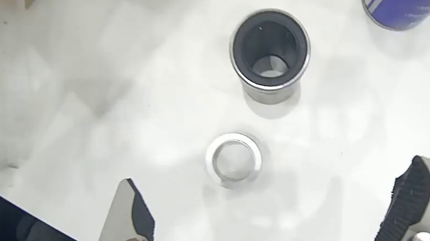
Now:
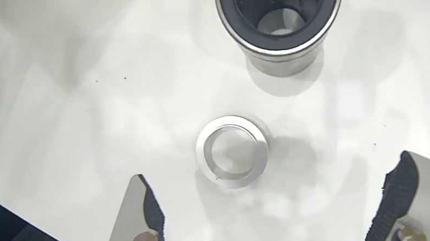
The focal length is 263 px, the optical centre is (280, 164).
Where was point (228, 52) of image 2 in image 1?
[230, 86]
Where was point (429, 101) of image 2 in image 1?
[379, 120]
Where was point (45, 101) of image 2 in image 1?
[79, 123]
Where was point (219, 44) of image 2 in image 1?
[223, 81]
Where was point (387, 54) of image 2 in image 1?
[347, 87]
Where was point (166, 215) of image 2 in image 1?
[178, 215]
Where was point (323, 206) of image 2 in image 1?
[304, 203]
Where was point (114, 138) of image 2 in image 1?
[137, 153]
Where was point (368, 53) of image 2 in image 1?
[333, 86]
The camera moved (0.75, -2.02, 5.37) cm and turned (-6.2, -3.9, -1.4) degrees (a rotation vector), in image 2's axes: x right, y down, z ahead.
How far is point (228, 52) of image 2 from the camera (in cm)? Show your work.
Same point in image 1: (230, 86)
Lens distortion: small
With the camera's turn undone = (230, 86) rotated by (6.2, 3.9, 1.4) degrees = (249, 54)
Parallax in x = 249 − 228 = 21 px
Pixels from centre = 249 − 280 = -31 px
Depth = (focal length × move right − pixels from centre × move ahead) ÷ parallax = (263 × 0.75 − (-31) × 5.37) ÷ 21 = (197.25 − (-166.47)) ÷ 21 = 363.72 ÷ 21 = 17.3 cm
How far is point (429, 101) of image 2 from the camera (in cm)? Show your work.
Same point in image 1: (379, 120)
Lens distortion: too large to triangulate
Depth by eye ≈ 17.0 cm
